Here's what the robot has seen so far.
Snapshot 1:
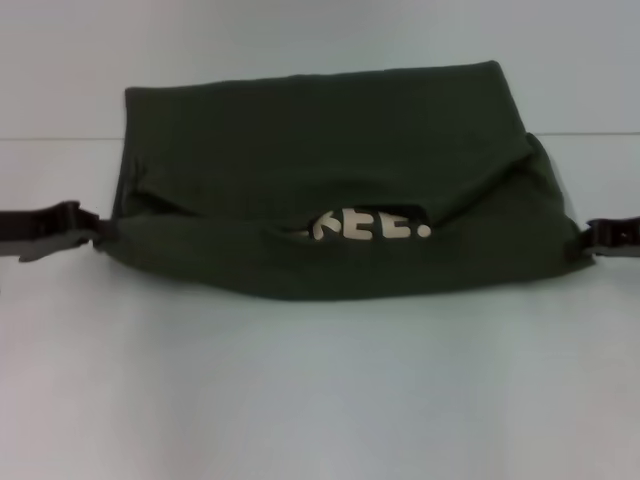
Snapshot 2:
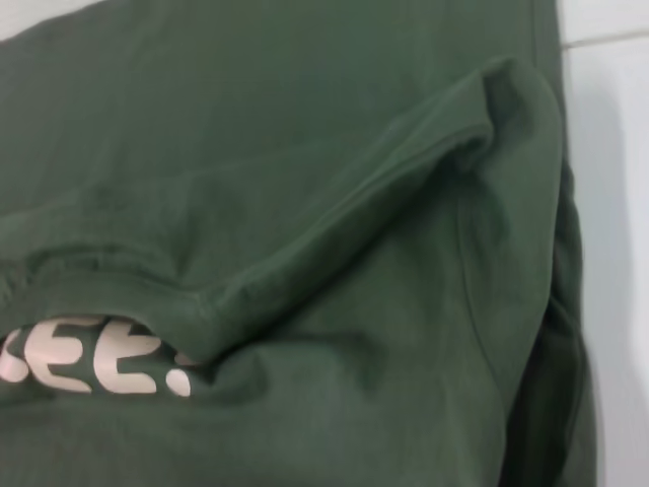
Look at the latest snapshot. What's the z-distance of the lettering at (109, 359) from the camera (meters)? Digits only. 0.310
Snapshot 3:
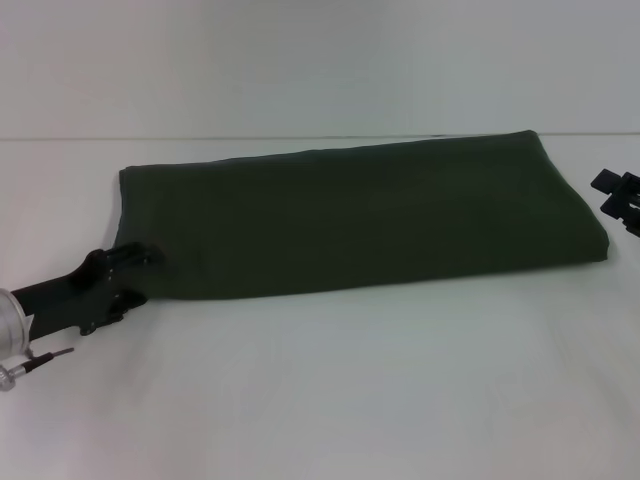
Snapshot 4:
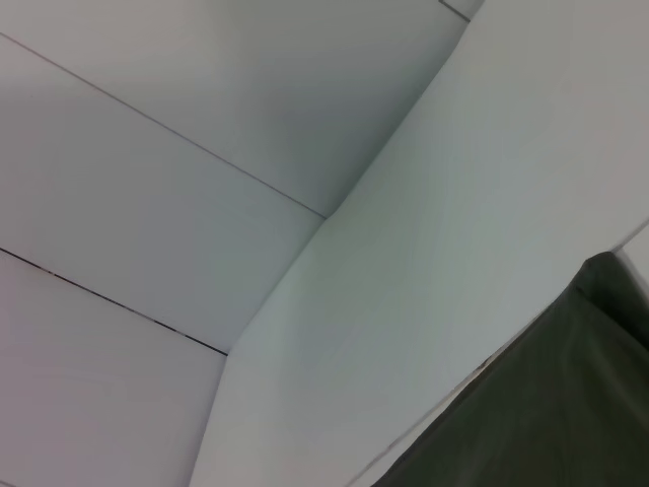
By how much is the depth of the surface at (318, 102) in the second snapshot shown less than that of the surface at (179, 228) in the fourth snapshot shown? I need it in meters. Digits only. 0.759
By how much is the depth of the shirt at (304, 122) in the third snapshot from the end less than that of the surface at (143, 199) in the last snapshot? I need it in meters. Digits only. 0.723
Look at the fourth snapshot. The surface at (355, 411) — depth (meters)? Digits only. 0.596
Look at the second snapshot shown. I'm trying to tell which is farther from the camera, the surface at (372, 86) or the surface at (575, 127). surface at (372, 86)
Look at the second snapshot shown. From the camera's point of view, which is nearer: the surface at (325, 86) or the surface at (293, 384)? surface at (293, 384)
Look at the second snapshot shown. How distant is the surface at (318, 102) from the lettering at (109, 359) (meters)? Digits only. 0.179
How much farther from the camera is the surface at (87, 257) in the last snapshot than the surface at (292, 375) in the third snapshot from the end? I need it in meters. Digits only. 0.876
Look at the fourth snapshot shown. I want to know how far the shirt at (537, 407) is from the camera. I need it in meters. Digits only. 0.360
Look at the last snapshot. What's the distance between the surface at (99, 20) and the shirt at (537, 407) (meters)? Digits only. 0.814
